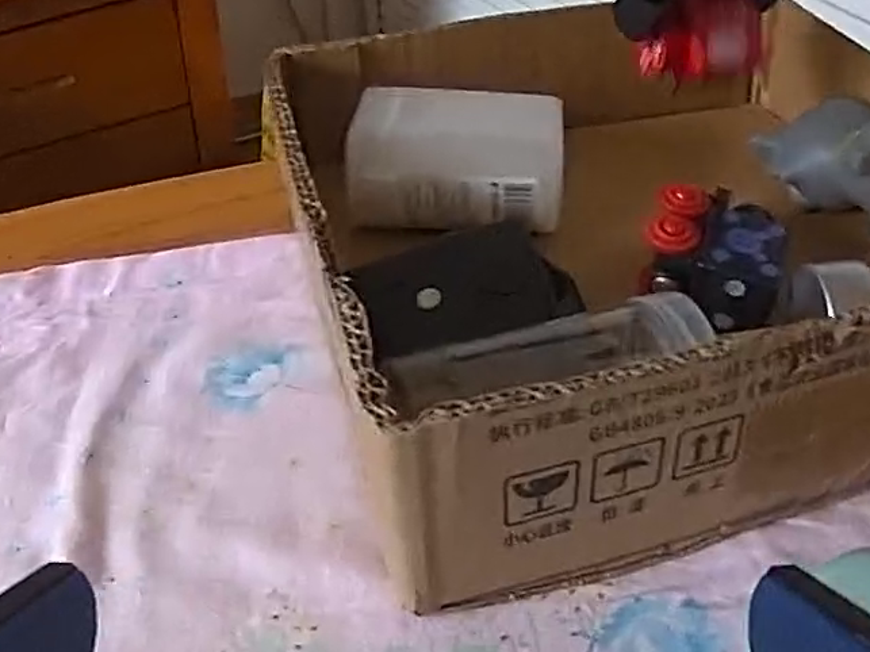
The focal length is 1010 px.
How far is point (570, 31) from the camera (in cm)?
45.1
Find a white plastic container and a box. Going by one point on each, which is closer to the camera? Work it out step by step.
White plastic container: at (430, 156), depth ≈ 38.3 cm
Box: at (536, 486), depth ≈ 25.3 cm
Comparison: 25.3 < 38.3
Answer: box
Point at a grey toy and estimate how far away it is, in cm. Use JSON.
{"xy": [843, 156], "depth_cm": 36.2}
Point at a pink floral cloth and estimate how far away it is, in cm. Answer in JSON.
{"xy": [137, 418], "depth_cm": 34.8}
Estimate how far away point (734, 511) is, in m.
0.287
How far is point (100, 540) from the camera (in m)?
0.306
